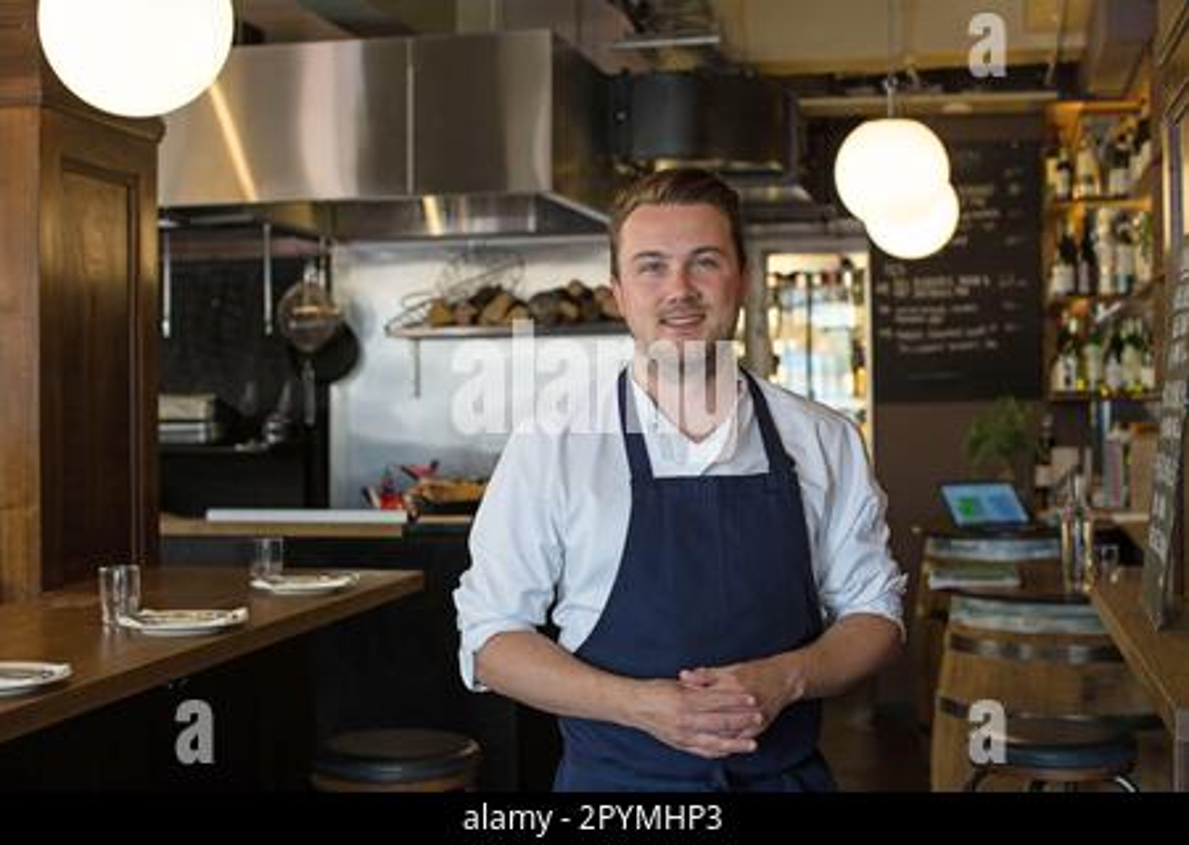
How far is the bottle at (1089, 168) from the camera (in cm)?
769.1
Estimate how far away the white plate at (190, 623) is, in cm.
314.8
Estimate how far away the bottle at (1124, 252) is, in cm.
755.9
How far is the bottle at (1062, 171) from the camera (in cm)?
782.4
